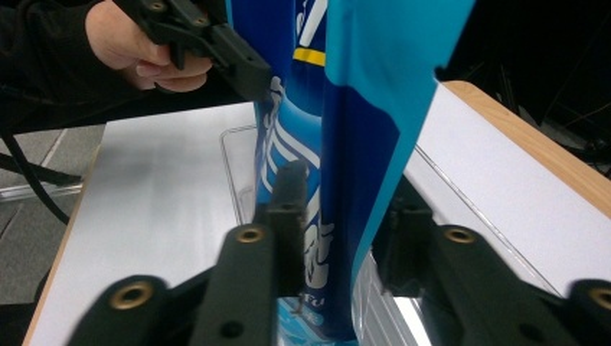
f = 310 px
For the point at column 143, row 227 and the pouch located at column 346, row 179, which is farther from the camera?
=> the point at column 143, row 227
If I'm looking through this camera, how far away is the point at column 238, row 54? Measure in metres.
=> 0.156m
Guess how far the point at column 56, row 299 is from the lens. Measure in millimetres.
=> 252mm
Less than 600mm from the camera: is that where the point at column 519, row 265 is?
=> yes
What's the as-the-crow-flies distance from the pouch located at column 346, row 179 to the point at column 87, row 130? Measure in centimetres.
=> 182.2cm
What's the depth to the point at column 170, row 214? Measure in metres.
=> 0.314m
